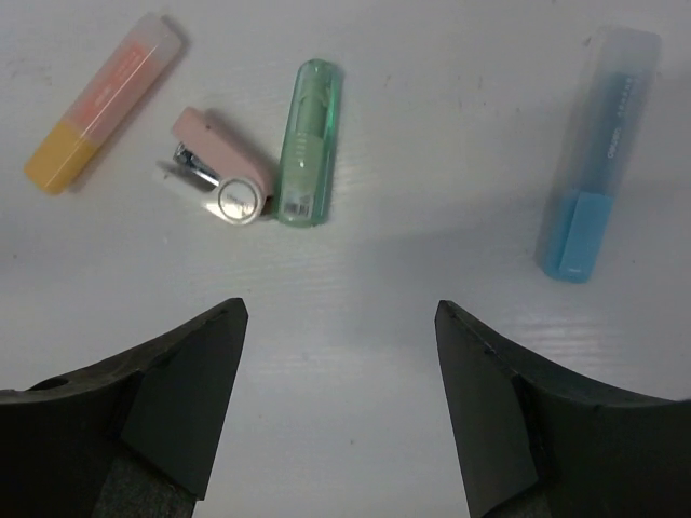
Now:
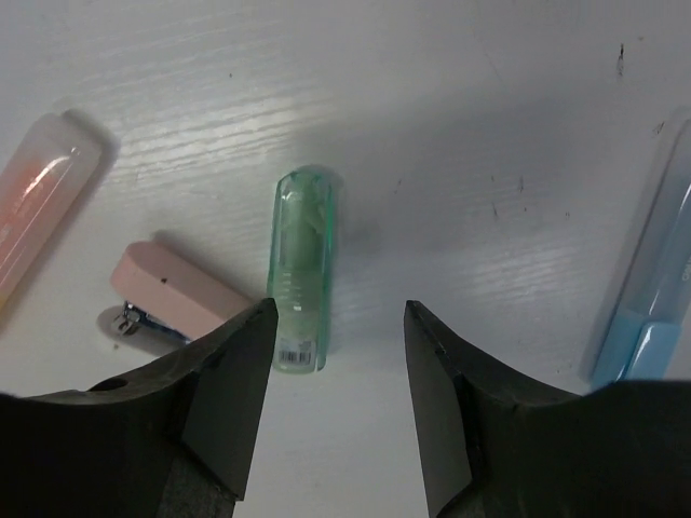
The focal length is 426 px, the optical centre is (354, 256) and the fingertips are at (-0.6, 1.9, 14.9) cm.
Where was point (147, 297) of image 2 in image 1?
[195, 139]
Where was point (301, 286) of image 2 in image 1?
[307, 146]
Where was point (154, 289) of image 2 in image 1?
[201, 133]
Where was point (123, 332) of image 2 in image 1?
[172, 168]
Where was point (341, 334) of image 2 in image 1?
[338, 203]
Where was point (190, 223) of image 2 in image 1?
[235, 101]
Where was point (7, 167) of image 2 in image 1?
[119, 45]
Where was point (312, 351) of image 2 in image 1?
[310, 205]
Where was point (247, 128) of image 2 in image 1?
[282, 29]
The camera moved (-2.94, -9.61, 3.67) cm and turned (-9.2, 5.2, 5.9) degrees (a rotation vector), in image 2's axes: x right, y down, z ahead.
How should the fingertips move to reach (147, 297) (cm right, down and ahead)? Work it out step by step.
In image 1: (195, 139)
Lens distortion: small
With the camera's turn undone = (195, 139) rotated by (9.2, -5.2, -5.9) degrees = (122, 76)
Disparity in y = 76 - 297 = -221 px
Pixels from centre = 76 - 256 = -180 px
Depth = (focal length * move down - pixels from centre * move ahead) / disparity = (426 * (-9.61) - (-180) * 3.67) / (-221) = (-4093.86 - (-660.6)) / (-221) = -3433.26 / (-221) = 15.5 cm
Right of the camera = (x - centre x) * depth / focal length = (147 - 354) * 15.5 / 426 = -7.5 cm
Down from the camera = (y - centre y) * depth / focal length = (297 - 256) * 15.5 / 426 = 1.5 cm
From the fingertips = (right, down, depth) - fingertips = (-7.5, 1.5, 15.5) - (-0.6, 1.9, 14.9) = (-6.9, -0.4, 0.6) cm
Between the fingers? no
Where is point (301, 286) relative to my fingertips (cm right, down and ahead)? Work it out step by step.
In image 1: (307, 146)
Lens distortion: small
With the camera's turn undone = (307, 146) rotated by (9.2, -5.2, -5.9) degrees = (248, 75)
Disparity in y = 75 - 286 = -211 px
Pixels from centre = 75 - 256 = -181 px
Depth = (focal length * move down - pixels from centre * move ahead) / disparity = (426 * (-9.61) - (-181) * 3.67) / (-211) = (-4093.86 - (-664.27)) / (-211) = -3429.59 / (-211) = 16.3 cm
Right of the camera = (x - centre x) * depth / focal length = (301 - 354) * 16.3 / 426 = -2.0 cm
Down from the camera = (y - centre y) * depth / focal length = (286 - 256) * 16.3 / 426 = 1.1 cm
From the fingertips = (right, down, depth) - fingertips = (-2.0, 1.1, 16.3) - (-0.6, 1.9, 14.9) = (-1.4, -0.8, 1.4) cm
Between the fingers? maybe
